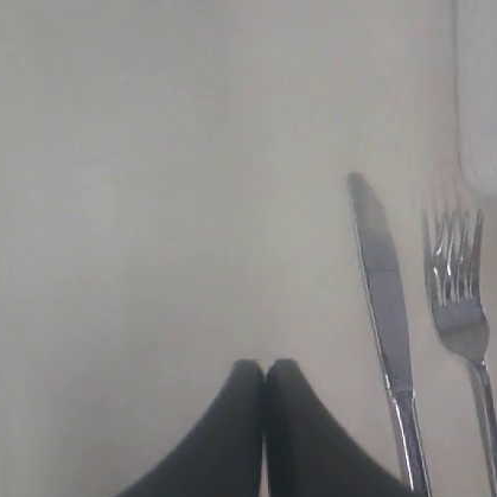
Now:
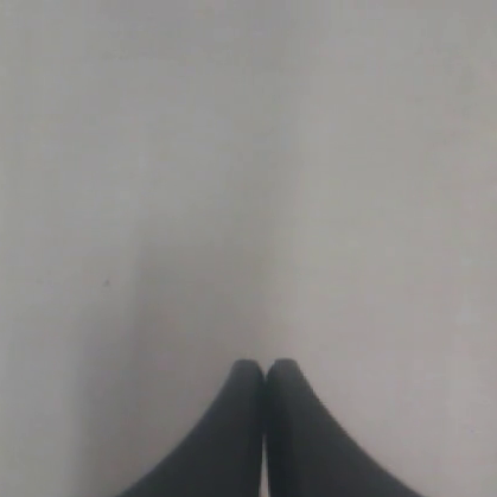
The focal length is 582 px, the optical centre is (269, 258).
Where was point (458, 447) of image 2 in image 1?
hidden
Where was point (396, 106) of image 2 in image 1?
[211, 118]
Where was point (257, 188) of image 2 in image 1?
[91, 212]
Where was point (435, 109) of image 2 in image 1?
[248, 116]
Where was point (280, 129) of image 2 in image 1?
[104, 156]
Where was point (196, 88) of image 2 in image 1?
[16, 131]
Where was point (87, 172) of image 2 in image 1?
out of view
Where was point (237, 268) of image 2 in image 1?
[84, 289]
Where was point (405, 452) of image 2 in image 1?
hidden
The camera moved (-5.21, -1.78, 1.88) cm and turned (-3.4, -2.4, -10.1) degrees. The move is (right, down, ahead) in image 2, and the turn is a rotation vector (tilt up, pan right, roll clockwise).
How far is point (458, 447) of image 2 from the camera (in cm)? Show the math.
Match in image 1: hidden, so can't triangulate
Depth by eye ≈ 23.4 cm
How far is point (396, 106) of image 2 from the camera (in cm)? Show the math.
Match in image 1: (211, 118)
Lens distortion: small
Without the rotation = (211, 118) rotated by (3.4, 2.4, 10.1) degrees = (263, 75)
Parallax in x = 263 - 396 = -133 px
Pixels from centre = 263 - 269 = -6 px
Depth = (focal length · move right - pixels from centre · move ahead) / parallax = (582 · (-5.21) - (-6) · 1.88) / (-133) = (-3032.22 - (-11.28)) / (-133) = -3020.94 / (-133) = 22.7 cm
